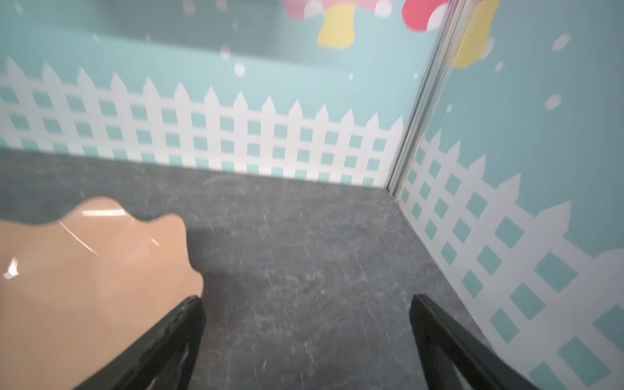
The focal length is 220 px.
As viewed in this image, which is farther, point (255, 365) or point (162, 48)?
point (162, 48)

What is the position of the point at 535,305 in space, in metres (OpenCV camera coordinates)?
(0.273, 0.134, 0.260)

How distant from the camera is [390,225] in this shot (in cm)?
42.0

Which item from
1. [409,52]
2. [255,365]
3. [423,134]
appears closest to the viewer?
[255,365]

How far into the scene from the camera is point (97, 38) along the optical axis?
40.5 cm

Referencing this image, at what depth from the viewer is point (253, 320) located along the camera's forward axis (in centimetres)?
24.0

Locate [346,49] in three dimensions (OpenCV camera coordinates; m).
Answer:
(0.080, -0.256, 0.437)

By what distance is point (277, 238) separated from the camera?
0.348m

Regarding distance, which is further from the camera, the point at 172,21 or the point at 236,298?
the point at 172,21

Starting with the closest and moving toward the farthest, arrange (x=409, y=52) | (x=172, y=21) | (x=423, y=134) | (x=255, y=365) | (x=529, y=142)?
(x=255, y=365) → (x=529, y=142) → (x=172, y=21) → (x=409, y=52) → (x=423, y=134)

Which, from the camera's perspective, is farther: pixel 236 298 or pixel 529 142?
pixel 529 142

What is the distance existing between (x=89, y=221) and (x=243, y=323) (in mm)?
207

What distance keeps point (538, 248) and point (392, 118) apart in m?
0.336

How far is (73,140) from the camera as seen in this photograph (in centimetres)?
48.2

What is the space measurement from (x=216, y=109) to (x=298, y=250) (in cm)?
34.0

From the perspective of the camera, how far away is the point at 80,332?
200 millimetres

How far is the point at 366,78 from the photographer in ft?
1.521

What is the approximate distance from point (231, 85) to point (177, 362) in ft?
1.534

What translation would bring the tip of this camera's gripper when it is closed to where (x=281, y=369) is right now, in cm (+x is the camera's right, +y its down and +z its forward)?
(-2.3, 11.3, 11.3)

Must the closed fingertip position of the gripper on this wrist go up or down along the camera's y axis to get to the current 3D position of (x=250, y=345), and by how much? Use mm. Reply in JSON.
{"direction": "down", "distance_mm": 100}

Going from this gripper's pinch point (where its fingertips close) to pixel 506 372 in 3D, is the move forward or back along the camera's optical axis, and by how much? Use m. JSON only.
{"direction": "back", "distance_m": 0.038}

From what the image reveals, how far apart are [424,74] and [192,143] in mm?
531

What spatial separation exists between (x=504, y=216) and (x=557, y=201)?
6.2cm

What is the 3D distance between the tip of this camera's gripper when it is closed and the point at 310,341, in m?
0.171

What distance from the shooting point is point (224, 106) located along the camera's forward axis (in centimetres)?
47.2

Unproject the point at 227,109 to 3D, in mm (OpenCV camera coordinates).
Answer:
(-172, -157, 475)

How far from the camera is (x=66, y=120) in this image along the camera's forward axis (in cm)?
46.4
